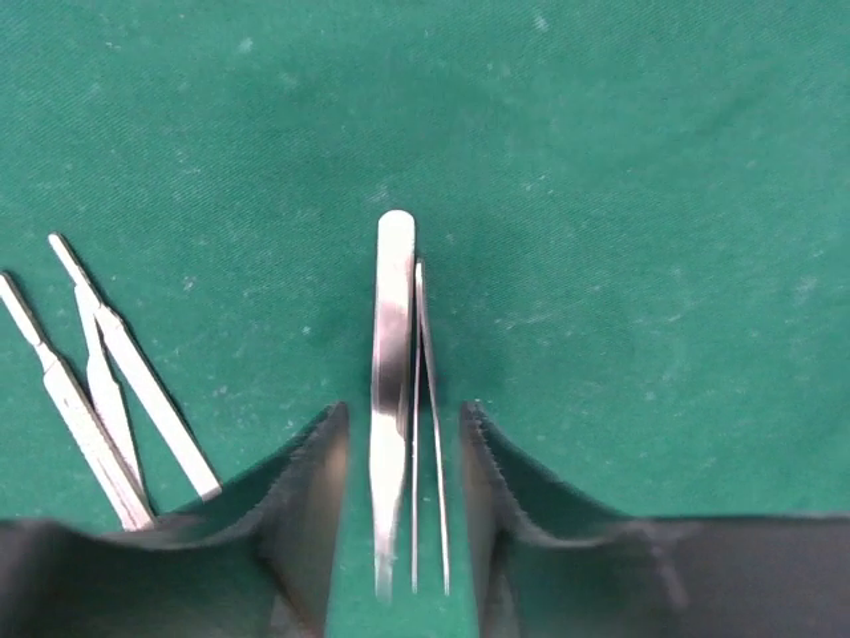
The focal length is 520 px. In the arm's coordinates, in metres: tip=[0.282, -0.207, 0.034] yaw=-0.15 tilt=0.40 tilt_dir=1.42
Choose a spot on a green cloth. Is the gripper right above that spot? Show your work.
Green cloth: pixel (620, 173)
Spot straight below the gripper: (406, 384)
Error right in the image ≈ 0.056 m
Error up in the image ≈ 0.064 m
Image right, in the arm's axes = (cos(yaw), sin(yaw)) = (cos(-0.15), sin(-0.15)) = (0.989, -0.149)
Image up, in the arm's axes = (-sin(yaw), cos(yaw)) = (0.149, 0.989)
Move = error right · image right + error up · image up = 0.056 · (0.989, -0.149) + 0.064 · (0.149, 0.989) = (0.065, 0.055) m
Target = tip + move = (0.282, -0.207) + (0.065, 0.055) = (0.347, -0.152) m
Length of the move = √(0.065² + 0.055²) = 0.085 m
Lined up (within 0.02 m)? 0.085 ≥ 0.02, so no
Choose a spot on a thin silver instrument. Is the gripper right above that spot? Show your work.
Thin silver instrument: pixel (75, 408)
Spot straight below the gripper: (406, 384)
Error right in the image ≈ -0.108 m
Error up in the image ≈ -0.012 m
Image right, in the arm's axes = (cos(yaw), sin(yaw)) = (cos(-0.15), sin(-0.15)) = (0.989, -0.149)
Image up, in the arm's axes = (-sin(yaw), cos(yaw)) = (0.149, 0.989)
Move = error right · image right + error up · image up = -0.108 · (0.989, -0.149) + (-0.012) · (0.149, 0.989) = (-0.109, 0.004) m
Target = tip + move = (0.282, -0.207) + (-0.109, 0.004) = (0.173, -0.203) m
Length of the move = √((-0.109)² + 0.004²) = 0.109 m
Lined up (within 0.02 m)? 0.109 ≥ 0.02, so no
